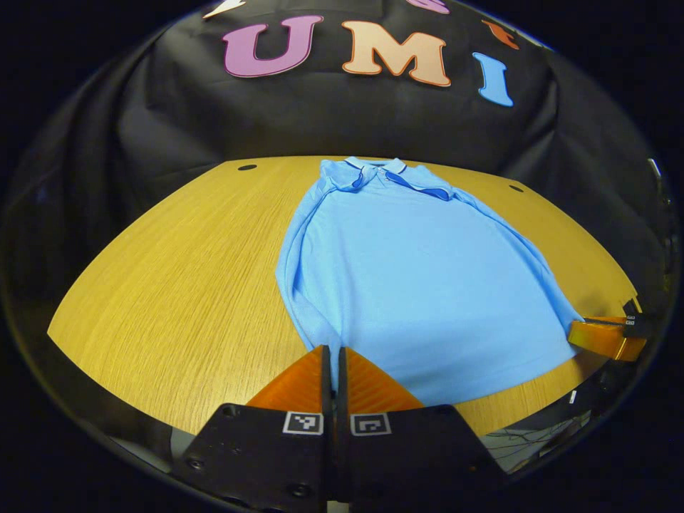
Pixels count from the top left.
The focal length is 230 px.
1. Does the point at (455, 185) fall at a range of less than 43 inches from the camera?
Yes
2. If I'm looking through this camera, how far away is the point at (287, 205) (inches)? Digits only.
13.4
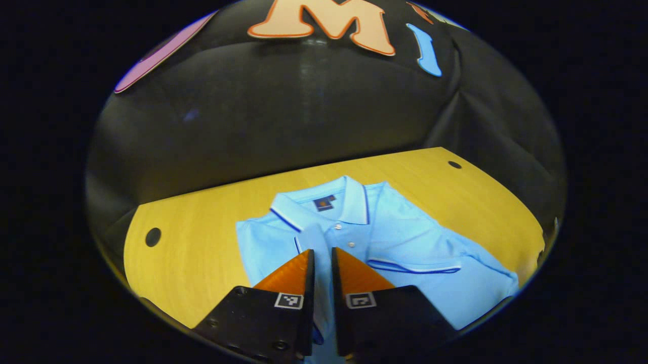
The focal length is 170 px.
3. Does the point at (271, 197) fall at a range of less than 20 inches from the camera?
Yes
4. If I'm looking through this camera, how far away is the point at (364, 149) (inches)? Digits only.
14.8
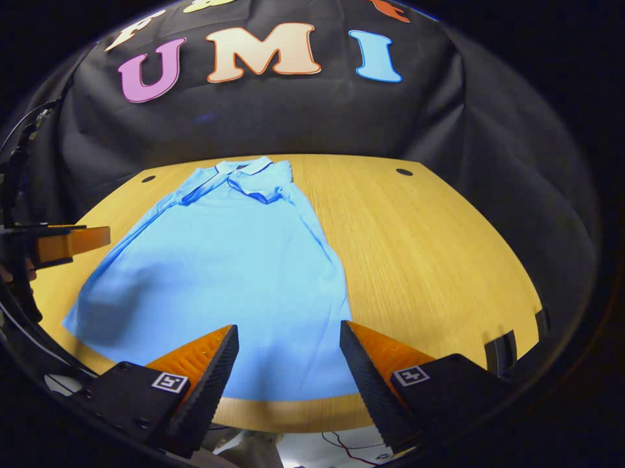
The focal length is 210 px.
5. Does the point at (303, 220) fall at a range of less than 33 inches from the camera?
Yes
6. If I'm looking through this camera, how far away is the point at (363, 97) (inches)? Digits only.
21.3
